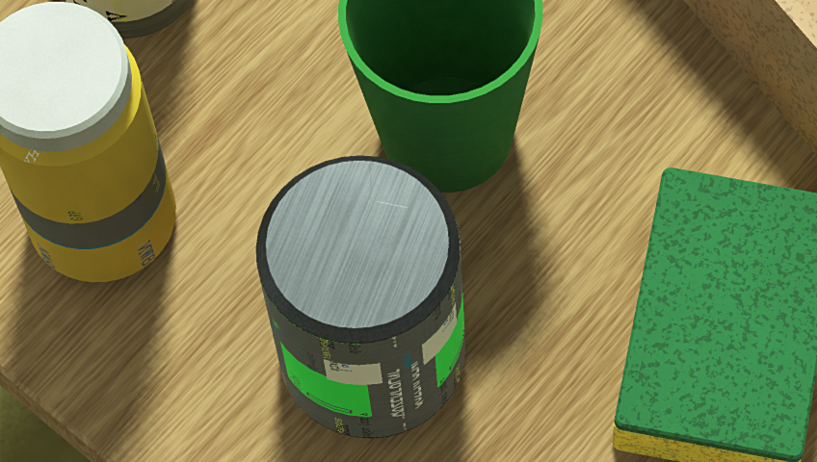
camera range to the can at (364, 295) (millimetres) ... 941
the jar at (81, 143) depth estimate (millimetres) ... 954
the point at (664, 171) depth (from camera) (millimetres) ... 1044
the cup at (442, 65) depth value (millimetres) ... 1087
the point at (12, 78) depth estimate (millimetres) ... 953
deeper object, the point at (295, 293) vs the point at (477, 84) ... point at (477, 84)
viewer distance to the point at (798, 34) (millimetres) ... 1022
